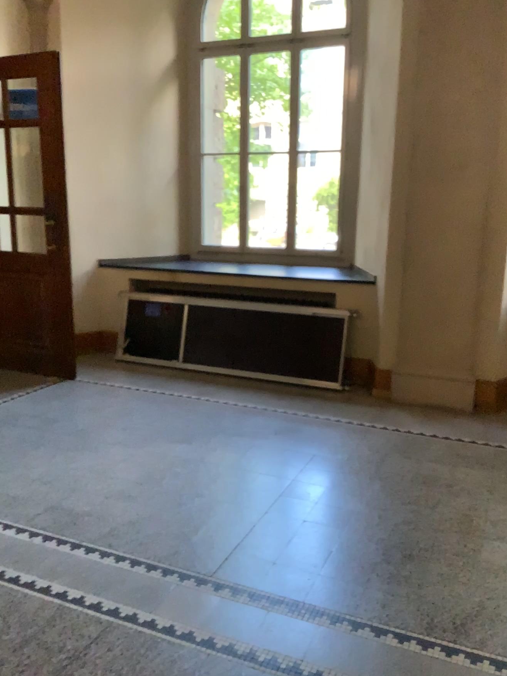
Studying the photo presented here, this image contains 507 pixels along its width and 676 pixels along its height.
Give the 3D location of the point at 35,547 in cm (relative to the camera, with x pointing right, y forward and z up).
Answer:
(-96, 273, -92)

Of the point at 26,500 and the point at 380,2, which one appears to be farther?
the point at 380,2

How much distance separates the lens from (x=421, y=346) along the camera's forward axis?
15.4 feet

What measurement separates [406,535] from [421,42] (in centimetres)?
336

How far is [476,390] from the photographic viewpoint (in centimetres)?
468

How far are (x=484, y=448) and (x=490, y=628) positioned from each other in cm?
180

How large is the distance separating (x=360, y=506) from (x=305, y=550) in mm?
513

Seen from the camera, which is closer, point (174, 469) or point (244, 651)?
point (244, 651)

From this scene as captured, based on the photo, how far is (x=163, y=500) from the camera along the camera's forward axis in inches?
125

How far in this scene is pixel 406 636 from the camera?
2.21 meters

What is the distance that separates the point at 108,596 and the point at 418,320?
3099 mm

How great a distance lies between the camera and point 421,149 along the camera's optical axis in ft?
14.6

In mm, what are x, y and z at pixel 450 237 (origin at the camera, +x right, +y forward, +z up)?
(1430, 4507, 735)

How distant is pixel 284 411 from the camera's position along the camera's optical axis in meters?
4.58

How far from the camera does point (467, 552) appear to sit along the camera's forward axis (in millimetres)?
2745

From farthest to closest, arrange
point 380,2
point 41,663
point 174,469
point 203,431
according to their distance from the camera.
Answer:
point 380,2
point 203,431
point 174,469
point 41,663

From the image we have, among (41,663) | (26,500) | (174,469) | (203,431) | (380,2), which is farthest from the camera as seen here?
(380,2)

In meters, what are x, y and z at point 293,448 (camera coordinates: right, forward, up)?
(0.25, 3.88, -0.69)

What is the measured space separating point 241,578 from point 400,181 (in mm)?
3207

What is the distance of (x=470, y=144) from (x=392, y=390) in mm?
1900

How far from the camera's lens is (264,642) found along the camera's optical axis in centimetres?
218

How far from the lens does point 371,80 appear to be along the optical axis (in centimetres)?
480

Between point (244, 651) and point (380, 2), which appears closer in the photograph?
point (244, 651)
